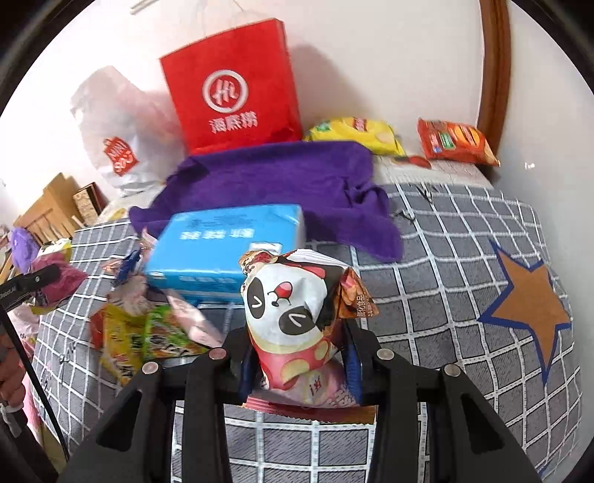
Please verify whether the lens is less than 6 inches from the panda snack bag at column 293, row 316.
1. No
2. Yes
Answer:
2
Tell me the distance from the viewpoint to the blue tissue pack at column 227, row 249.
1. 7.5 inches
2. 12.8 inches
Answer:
1
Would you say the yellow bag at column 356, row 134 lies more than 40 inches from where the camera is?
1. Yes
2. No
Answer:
2
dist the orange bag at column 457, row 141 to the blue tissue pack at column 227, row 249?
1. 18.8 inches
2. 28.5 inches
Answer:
1
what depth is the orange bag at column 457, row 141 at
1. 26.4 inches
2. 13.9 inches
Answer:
2
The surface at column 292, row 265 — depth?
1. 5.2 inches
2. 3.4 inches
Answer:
2
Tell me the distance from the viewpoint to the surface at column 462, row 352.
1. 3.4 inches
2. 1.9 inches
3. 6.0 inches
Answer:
3
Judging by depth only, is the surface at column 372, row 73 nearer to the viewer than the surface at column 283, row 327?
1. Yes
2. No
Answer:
2
